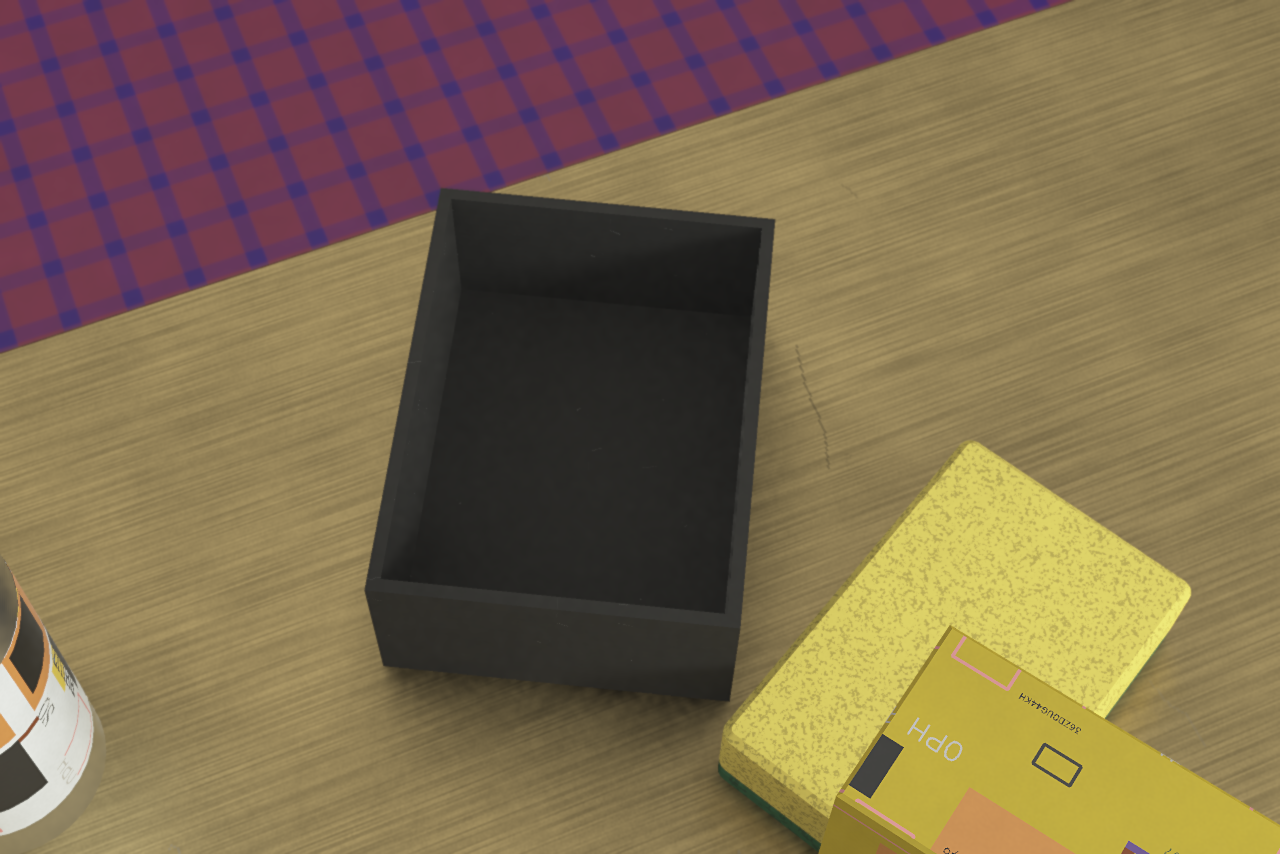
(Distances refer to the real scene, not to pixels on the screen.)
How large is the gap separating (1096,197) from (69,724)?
1.087 feet

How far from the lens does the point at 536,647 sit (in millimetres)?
497

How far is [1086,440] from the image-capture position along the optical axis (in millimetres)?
555

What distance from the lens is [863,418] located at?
55.8 cm

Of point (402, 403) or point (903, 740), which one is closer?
point (903, 740)

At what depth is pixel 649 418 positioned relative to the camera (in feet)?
1.815

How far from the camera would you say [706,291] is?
22.10 inches

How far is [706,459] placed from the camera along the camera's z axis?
1.795 feet

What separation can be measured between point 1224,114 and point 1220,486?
0.432 ft

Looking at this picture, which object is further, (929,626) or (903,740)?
(929,626)

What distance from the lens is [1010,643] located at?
19.41 inches

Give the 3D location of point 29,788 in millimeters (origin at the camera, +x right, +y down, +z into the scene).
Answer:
(-144, 85, 467)

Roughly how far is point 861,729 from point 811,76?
1389 mm

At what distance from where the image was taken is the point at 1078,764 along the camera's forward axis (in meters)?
0.339

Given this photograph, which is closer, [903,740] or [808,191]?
[903,740]

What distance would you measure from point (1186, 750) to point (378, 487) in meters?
0.225

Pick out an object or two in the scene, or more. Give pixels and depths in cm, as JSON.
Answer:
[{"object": "sponge", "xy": [928, 580], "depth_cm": 50.1}]

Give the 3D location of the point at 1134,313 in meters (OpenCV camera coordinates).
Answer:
(0.144, -0.033, 0.577)
